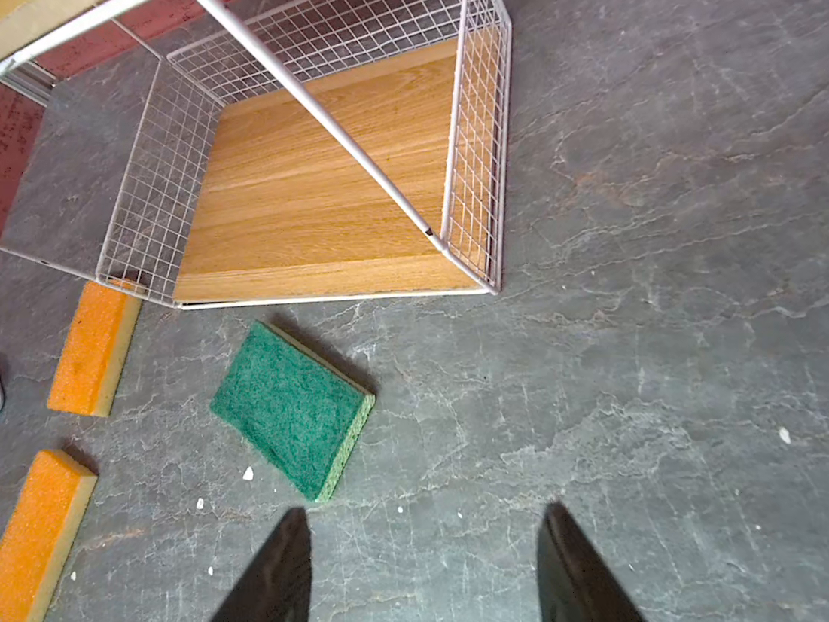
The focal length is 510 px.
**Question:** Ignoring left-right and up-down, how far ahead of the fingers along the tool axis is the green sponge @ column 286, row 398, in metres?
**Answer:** 0.205 metres

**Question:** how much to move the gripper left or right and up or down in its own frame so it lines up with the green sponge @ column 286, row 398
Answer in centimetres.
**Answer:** left 8.5 centimetres, down 15.2 centimetres

